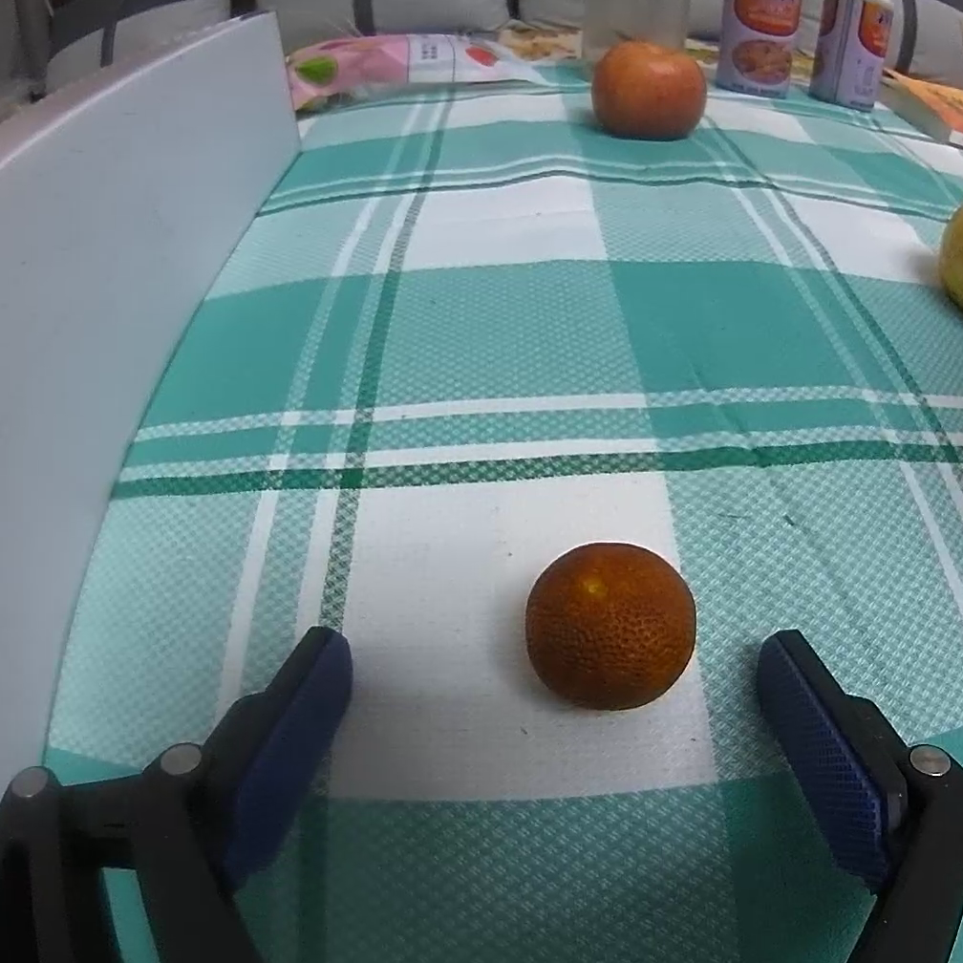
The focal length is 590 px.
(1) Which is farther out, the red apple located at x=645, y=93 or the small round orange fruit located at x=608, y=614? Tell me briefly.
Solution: The red apple is further away.
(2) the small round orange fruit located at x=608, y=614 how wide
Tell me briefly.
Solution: 1.2 inches wide.
